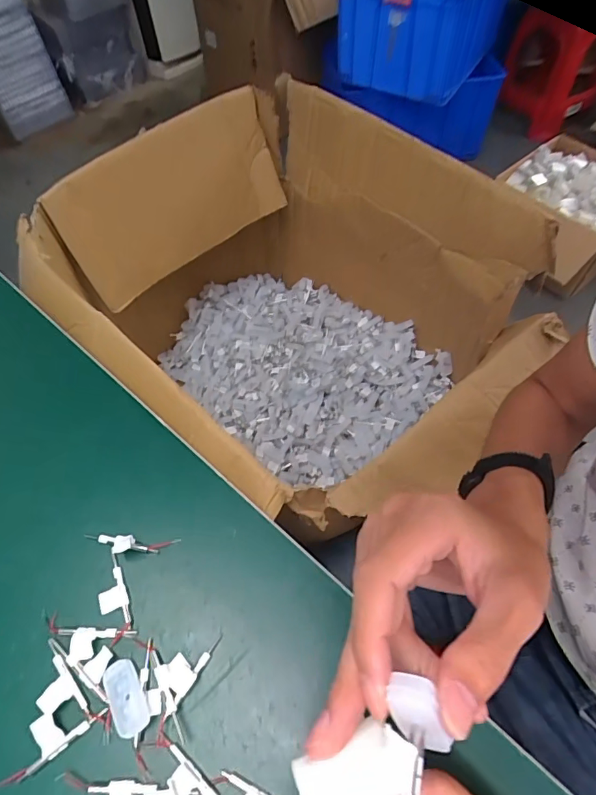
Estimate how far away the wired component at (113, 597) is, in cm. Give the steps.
Edges: (114, 553), (125, 632)
Physical size ≈ 5.6 cm
Size in the image = sqrt((125 - 114)^2 + (632 - 553)^2) = 80 px
Focal length ≈ 460 px
Depth = focal length * physical size / size in the image = 460 * 5.6 / 80 = 32.2 cm
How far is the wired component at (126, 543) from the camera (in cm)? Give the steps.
Edges: (85, 538), (180, 540)
Physical size ≈ 7.0 cm
Size in the image = sqrt((180 - 85)^2 + (540 - 538)^2) = 95 px
Depth = focal length * physical size / size in the image = 460 * 7.0 / 95 = 33.9 cm
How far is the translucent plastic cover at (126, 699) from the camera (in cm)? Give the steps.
Edges: (114, 661), (136, 738)
Physical size ≈ 5.0 cm
Size in the image = sqrt((136 - 114)^2 + (738 - 661)^2) = 80 px
Depth = focal length * physical size / size in the image = 460 * 5.0 / 80 = 28.8 cm
